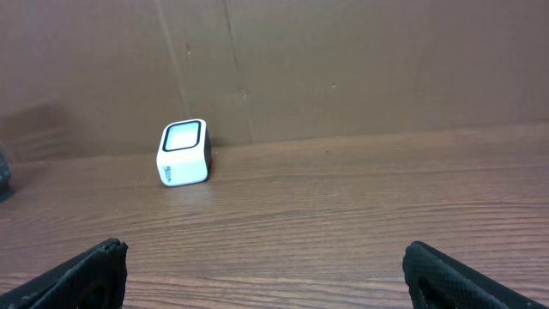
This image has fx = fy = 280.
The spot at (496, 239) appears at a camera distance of 30.9 cm.
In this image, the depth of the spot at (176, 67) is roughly 60.7 cm.
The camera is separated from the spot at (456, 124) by 56.9 cm.
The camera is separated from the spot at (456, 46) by 50.9 cm.
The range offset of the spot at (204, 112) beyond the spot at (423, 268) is 55.9 cm.
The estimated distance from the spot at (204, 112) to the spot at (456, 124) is 54.3 cm.
